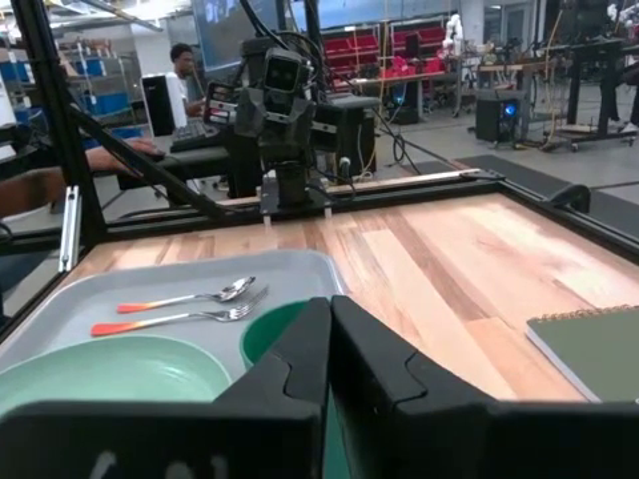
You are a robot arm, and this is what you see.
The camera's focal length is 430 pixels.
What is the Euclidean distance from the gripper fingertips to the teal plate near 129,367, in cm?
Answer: 33.6
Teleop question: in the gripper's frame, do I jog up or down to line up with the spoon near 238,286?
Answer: down
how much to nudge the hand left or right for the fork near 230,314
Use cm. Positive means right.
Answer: -7.6
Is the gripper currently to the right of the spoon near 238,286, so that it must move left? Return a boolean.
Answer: true
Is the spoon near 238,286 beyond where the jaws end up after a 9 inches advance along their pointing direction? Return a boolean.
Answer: true
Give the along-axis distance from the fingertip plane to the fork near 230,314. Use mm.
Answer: 333
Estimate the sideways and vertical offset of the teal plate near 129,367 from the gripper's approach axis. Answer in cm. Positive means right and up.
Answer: -15.6, -19.1
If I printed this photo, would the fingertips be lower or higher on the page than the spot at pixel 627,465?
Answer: higher
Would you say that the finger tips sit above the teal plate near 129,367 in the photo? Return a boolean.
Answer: true
